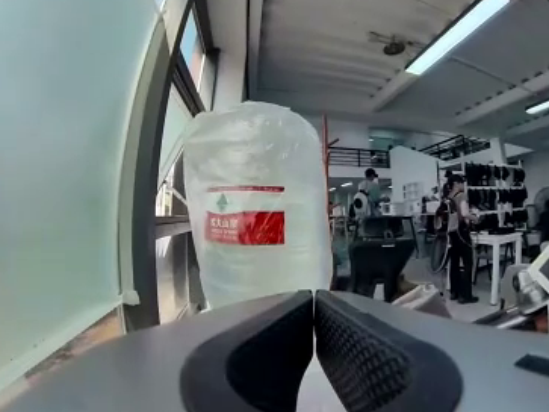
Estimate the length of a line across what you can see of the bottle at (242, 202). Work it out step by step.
Actual span ~ 27.3 cm
Endpoints: (187, 212), (325, 189)
Apparent span = sqrt((325 - 187)**2 + (212 - 189)**2) = 140 px
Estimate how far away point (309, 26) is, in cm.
199.6
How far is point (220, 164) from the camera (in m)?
0.390
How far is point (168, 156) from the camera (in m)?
1.522
